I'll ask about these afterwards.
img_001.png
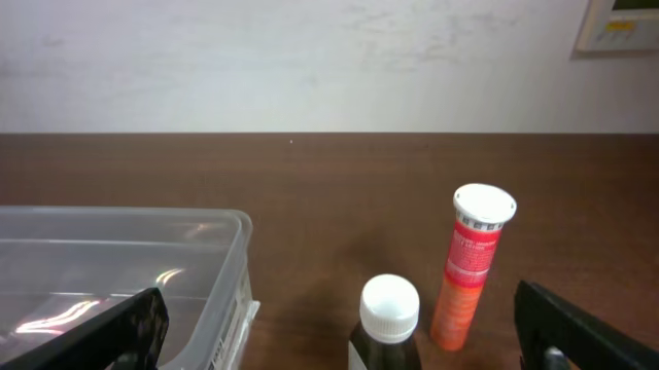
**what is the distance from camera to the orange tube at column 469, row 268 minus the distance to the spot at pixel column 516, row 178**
Around -259 mm

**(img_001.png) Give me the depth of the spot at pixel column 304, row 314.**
Around 290 mm

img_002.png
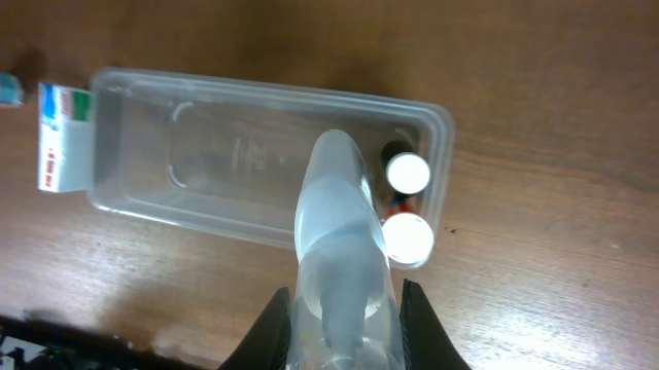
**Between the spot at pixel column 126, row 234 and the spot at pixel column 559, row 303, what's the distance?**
Around 511 mm

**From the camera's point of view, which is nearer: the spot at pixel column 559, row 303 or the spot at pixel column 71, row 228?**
The spot at pixel column 559, row 303

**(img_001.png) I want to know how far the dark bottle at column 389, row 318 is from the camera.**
Around 155 mm

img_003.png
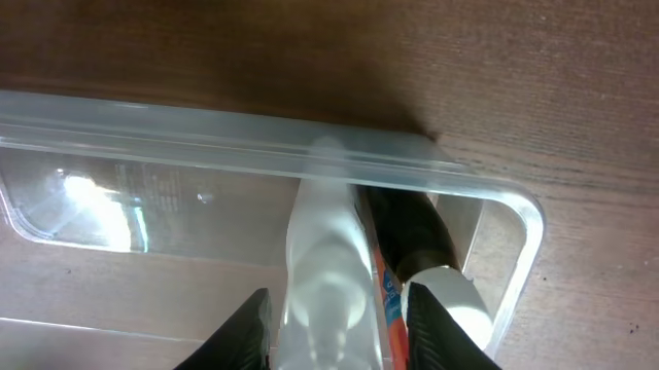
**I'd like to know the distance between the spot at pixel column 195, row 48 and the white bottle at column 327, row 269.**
Around 155 mm

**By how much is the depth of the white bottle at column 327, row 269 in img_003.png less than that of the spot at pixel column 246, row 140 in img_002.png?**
276 mm

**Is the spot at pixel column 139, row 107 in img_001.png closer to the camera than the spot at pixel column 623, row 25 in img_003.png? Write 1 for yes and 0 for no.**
0

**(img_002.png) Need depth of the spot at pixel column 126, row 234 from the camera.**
Around 427 mm

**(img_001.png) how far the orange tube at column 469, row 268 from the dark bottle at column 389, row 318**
Around 83 mm

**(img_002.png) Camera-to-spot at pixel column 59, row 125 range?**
Around 371 mm

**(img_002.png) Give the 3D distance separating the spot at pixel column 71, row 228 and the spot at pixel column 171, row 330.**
Around 191 mm

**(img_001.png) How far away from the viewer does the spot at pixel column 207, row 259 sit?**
Around 276 mm

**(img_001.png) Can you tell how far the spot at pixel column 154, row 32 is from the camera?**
Around 564 mm

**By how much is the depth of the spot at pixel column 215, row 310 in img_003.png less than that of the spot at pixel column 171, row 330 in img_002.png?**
158 mm

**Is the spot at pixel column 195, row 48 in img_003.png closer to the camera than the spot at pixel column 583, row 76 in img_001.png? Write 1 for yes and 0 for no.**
1

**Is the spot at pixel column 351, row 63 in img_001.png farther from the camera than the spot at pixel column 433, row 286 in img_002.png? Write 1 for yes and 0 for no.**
1

